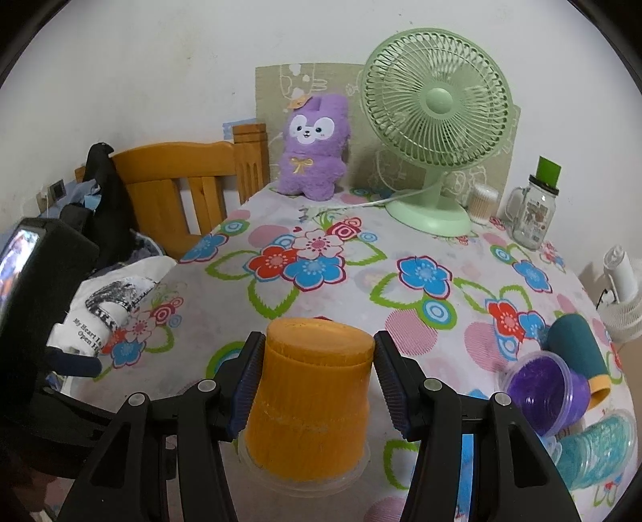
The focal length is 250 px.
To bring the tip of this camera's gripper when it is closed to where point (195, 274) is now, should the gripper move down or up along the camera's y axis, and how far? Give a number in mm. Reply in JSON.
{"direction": "up", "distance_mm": 37}

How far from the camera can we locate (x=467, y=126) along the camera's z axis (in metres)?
0.233

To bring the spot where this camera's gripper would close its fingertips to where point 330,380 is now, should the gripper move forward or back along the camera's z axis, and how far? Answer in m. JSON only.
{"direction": "back", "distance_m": 0.038}

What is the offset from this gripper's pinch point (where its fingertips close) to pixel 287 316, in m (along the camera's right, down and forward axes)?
(-0.032, 0.004, 0.108)

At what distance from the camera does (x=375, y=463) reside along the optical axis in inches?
5.13

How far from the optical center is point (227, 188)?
605 mm

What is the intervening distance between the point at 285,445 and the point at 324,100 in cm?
53.2

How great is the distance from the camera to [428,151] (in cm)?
28.5

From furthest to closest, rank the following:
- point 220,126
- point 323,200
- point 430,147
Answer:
point 220,126, point 323,200, point 430,147

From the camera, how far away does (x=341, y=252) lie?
0.327 metres

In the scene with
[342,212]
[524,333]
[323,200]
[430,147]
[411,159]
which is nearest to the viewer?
[524,333]

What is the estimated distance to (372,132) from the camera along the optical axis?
45.5 centimetres

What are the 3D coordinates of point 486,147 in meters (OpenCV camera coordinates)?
(0.231, -0.175, 0.250)

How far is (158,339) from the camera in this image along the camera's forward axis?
0.669ft

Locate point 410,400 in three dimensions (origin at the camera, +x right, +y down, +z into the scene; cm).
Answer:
(2.9, 4.0, 6.8)

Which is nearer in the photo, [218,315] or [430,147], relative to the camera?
[218,315]

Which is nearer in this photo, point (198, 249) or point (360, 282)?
point (360, 282)

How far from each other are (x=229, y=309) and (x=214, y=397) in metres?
0.185

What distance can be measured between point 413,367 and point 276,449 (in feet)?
0.235

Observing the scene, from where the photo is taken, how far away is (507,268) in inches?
12.22

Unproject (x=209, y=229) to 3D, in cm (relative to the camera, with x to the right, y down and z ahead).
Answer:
(-32.2, -13.4, 67.0)

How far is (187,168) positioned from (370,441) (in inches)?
27.02

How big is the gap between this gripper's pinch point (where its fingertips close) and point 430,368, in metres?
0.123

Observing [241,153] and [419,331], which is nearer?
[419,331]

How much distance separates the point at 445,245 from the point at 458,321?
0.532 feet

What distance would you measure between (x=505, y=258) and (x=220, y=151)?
2.079 ft

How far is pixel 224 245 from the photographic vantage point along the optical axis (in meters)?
0.336
